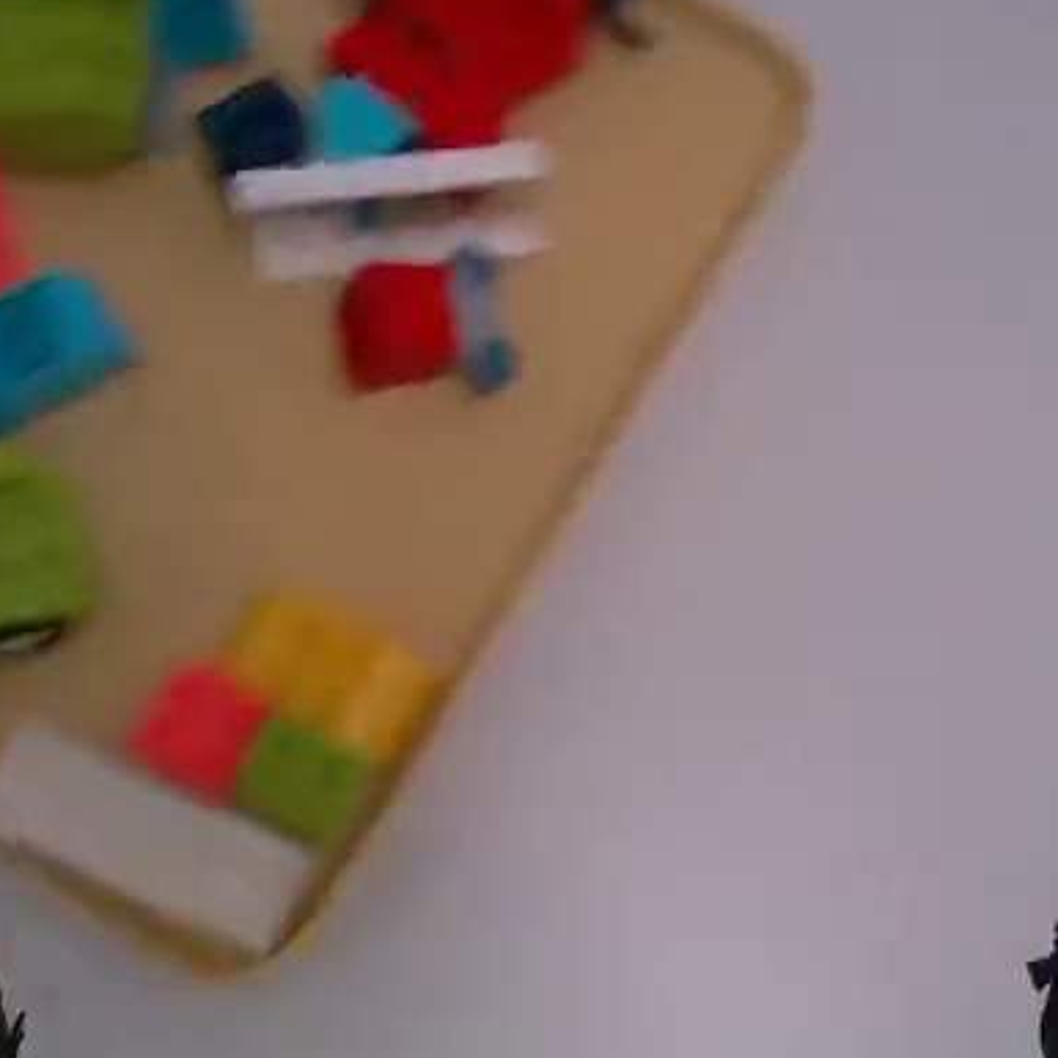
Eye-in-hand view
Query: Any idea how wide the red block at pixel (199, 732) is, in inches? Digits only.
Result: 1.3
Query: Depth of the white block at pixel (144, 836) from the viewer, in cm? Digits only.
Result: 31.6
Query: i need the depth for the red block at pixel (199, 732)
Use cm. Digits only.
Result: 31.4
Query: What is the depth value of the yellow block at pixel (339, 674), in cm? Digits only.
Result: 32.6
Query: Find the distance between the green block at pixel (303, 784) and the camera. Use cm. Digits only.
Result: 31.3
